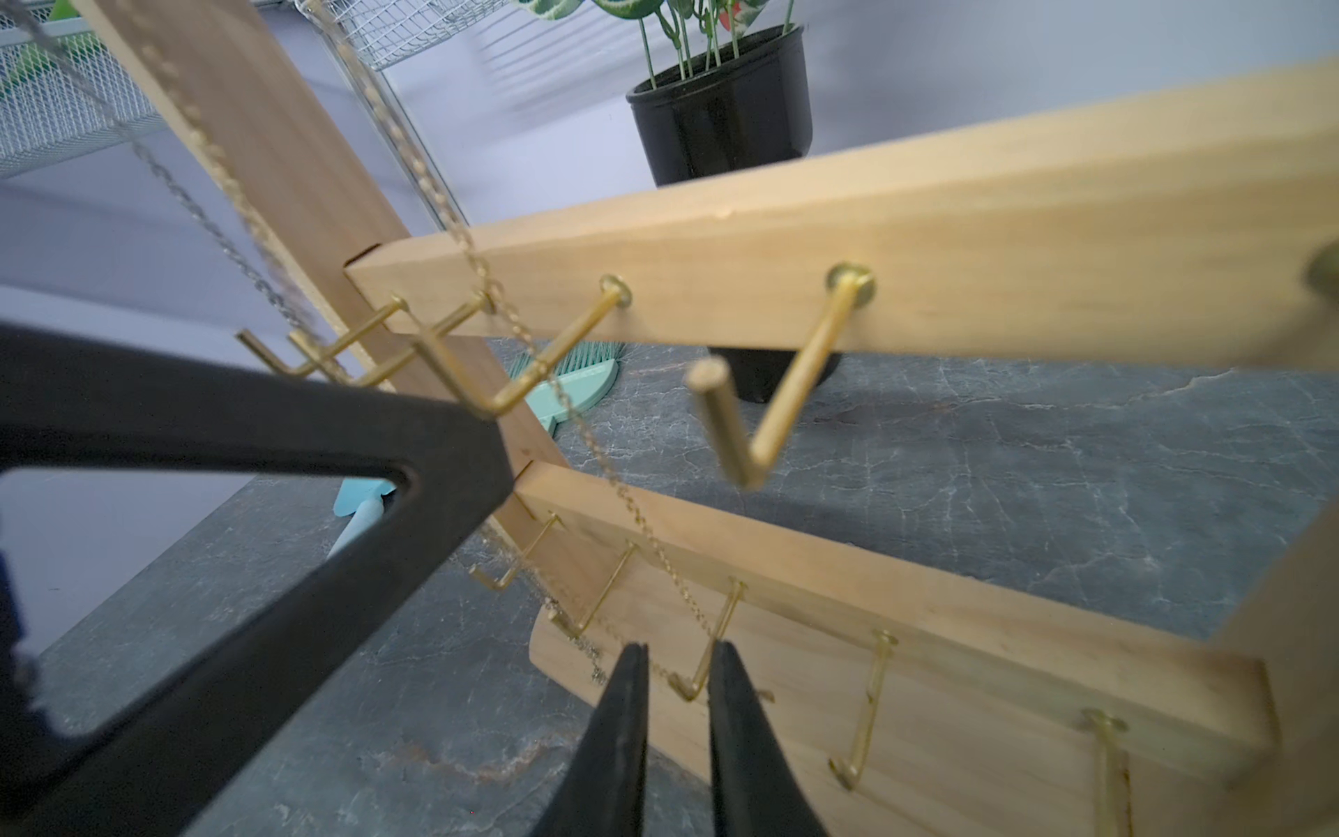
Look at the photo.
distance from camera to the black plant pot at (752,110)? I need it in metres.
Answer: 0.206m
